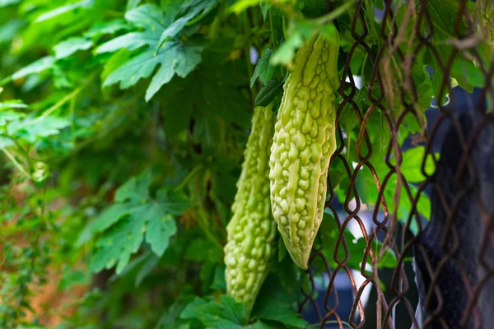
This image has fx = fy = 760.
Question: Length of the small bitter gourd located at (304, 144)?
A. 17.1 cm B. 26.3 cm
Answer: A

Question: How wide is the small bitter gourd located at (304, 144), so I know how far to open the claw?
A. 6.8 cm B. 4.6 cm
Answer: B

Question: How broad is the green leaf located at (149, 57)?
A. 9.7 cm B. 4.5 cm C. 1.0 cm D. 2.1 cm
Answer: A

